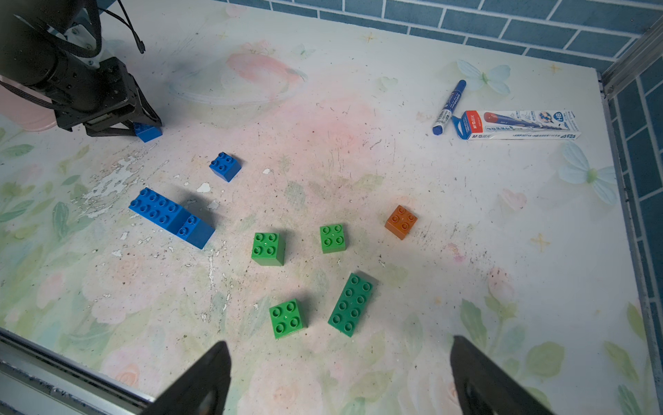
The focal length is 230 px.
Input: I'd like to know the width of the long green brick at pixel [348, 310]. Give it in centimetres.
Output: 3.2
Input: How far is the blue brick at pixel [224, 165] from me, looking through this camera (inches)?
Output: 14.2
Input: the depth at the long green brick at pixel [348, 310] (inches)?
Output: 11.0
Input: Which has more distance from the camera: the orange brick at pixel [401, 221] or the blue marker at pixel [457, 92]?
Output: blue marker
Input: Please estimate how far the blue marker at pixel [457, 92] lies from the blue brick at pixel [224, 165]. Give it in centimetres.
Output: 41.0
